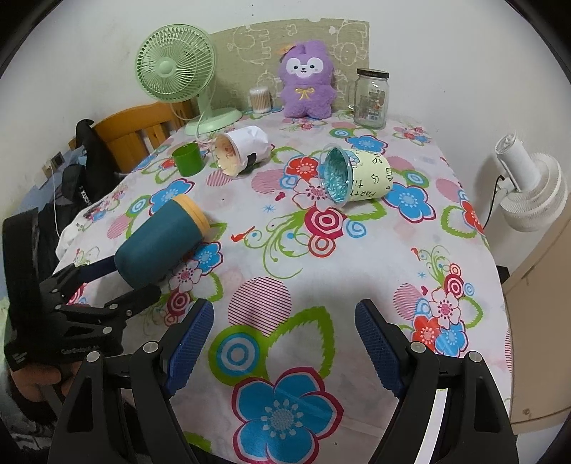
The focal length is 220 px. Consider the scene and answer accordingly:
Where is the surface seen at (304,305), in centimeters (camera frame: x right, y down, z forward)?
(1.9, 5.5, 19.1)

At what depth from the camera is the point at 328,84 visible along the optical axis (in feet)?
1.40

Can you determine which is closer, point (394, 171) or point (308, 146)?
point (394, 171)

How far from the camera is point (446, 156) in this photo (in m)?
0.53

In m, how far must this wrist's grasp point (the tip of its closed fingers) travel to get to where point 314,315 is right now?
0.07

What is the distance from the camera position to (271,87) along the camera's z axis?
0.53 metres

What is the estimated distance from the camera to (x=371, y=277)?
0.658 ft

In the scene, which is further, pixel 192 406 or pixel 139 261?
pixel 139 261

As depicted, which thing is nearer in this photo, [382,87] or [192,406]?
[192,406]

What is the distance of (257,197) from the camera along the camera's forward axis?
294mm

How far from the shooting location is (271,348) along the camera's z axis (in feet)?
0.55

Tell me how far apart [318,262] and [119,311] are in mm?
185

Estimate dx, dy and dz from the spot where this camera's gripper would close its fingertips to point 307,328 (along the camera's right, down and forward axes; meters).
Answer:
(0.019, 0.035, 0.048)

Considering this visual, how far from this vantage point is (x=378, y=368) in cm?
7.9

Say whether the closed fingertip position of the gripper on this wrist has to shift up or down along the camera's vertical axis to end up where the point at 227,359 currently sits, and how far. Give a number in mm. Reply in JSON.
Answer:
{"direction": "down", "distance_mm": 61}

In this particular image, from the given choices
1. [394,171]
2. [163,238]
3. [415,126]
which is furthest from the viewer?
[415,126]

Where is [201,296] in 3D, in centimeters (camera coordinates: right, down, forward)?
(-8.3, 5.2, 20.6)

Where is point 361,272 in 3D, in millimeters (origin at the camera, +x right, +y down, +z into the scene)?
(76, 28, 206)

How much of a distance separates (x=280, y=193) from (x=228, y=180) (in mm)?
99

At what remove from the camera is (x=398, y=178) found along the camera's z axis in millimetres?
298

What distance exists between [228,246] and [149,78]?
1.641 ft

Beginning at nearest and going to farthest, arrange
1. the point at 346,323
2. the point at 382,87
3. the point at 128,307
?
the point at 128,307, the point at 346,323, the point at 382,87

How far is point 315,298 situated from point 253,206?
150 mm

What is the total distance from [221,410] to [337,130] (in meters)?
0.51

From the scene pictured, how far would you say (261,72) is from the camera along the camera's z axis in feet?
1.60

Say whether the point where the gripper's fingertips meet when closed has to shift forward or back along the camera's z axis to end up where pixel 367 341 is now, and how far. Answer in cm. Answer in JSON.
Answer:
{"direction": "back", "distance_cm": 3.3}

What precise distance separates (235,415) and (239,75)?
0.74m
